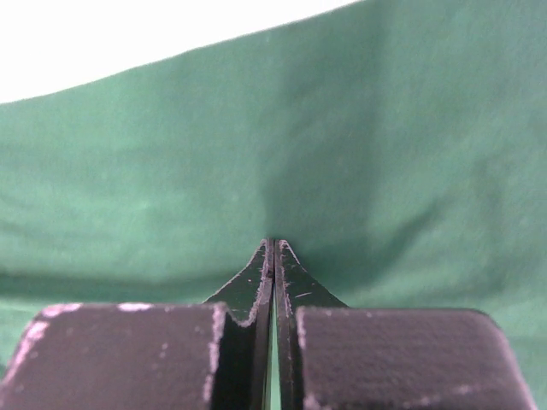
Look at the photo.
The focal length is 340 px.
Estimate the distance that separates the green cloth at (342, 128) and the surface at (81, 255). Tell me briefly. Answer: Roughly 0.163 m.
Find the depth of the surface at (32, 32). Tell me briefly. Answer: The depth is 0.158 m.
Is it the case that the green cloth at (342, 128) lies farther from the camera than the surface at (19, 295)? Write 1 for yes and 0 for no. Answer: 0
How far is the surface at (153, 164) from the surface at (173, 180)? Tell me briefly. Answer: About 0.013 m.
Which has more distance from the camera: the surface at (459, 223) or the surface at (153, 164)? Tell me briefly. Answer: Probably the surface at (153, 164).
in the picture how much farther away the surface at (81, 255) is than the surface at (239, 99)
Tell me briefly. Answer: My estimate is 0.055 m.
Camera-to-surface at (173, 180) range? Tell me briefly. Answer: Looks like 0.158 m.
